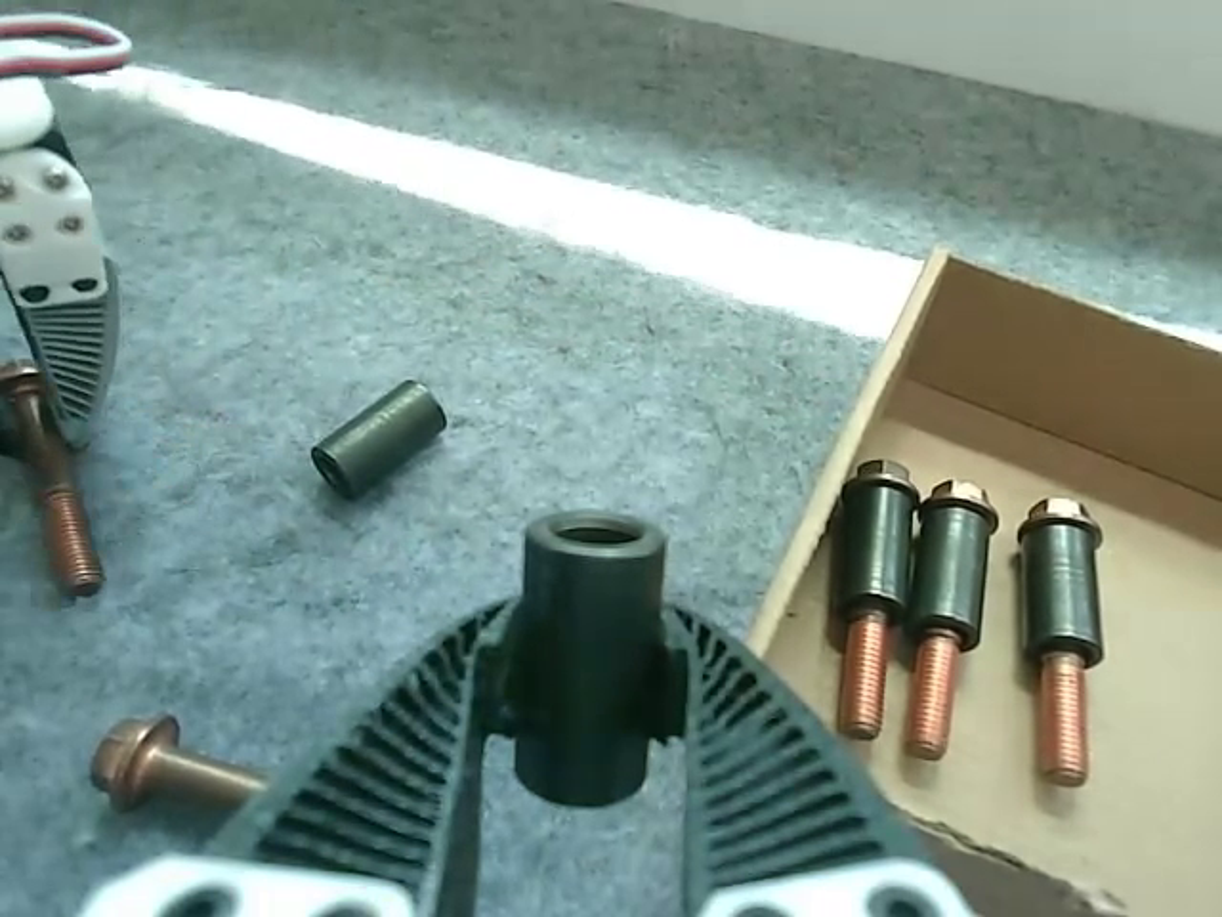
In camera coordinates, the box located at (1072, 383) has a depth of 25 cm.
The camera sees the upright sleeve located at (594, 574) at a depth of 11 cm.
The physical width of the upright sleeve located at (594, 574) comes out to 2 cm.
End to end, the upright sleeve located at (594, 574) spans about 4 cm.
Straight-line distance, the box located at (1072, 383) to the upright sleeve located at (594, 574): 20 cm.
